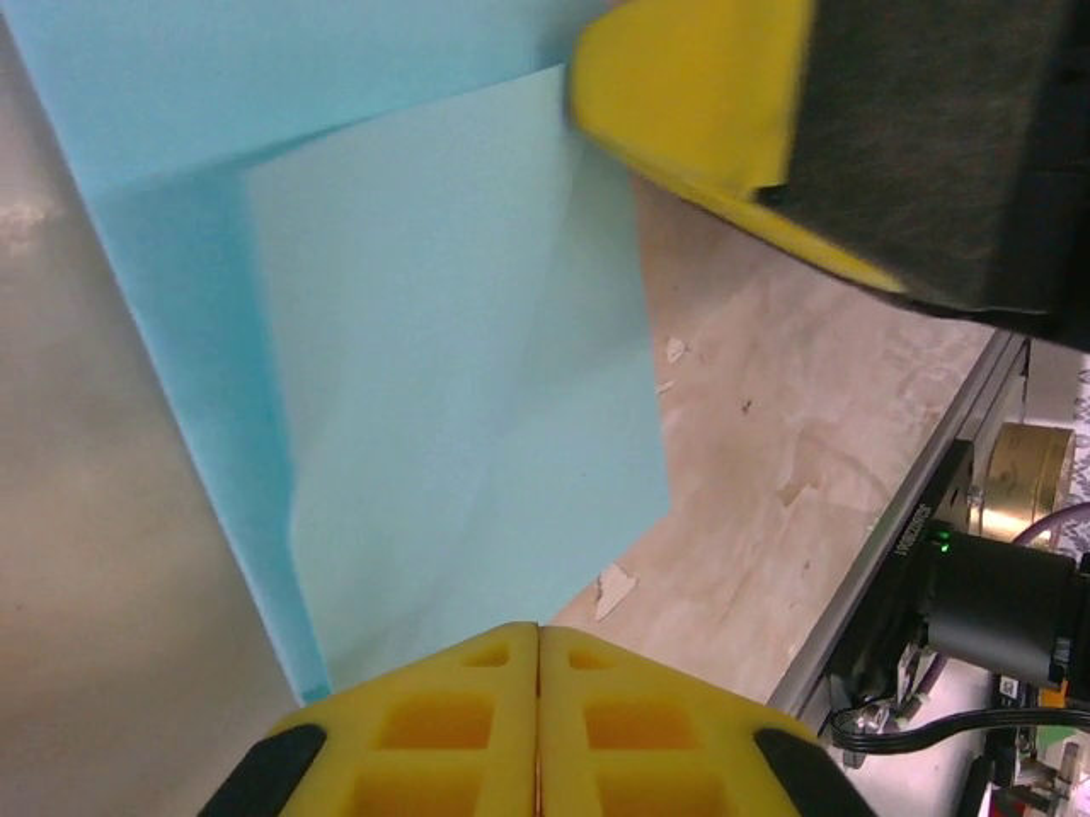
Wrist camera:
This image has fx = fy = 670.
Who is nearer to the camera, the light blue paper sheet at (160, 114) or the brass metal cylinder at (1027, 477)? The light blue paper sheet
